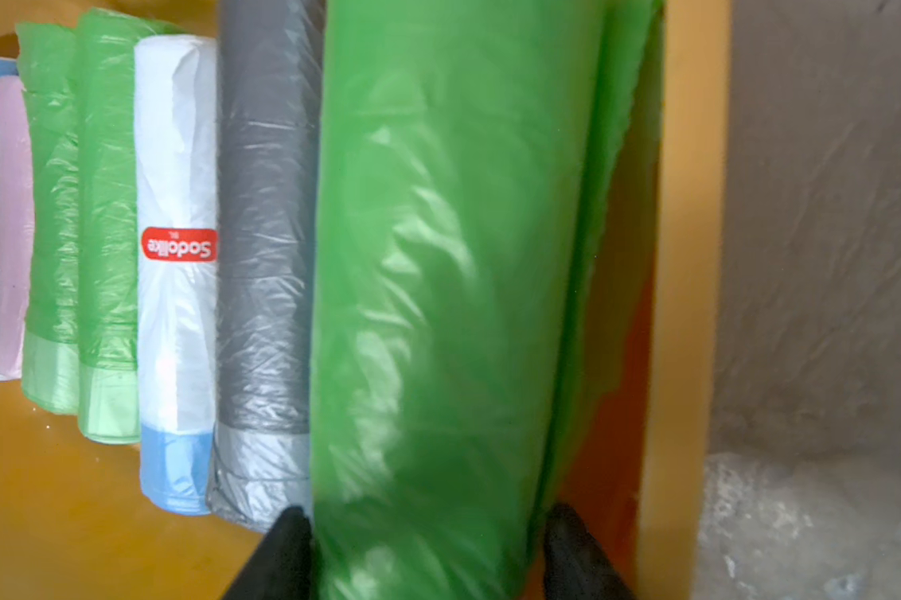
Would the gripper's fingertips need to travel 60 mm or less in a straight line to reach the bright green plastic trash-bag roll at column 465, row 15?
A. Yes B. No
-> B.
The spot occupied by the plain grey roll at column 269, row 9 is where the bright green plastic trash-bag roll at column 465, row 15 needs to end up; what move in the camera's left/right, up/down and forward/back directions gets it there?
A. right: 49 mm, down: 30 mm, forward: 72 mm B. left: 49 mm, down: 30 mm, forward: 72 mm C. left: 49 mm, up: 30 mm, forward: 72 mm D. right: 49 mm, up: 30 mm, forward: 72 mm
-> C.
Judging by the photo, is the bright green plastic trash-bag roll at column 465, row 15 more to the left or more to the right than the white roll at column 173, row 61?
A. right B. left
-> A.
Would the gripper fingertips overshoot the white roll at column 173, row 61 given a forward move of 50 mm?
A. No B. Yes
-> A.
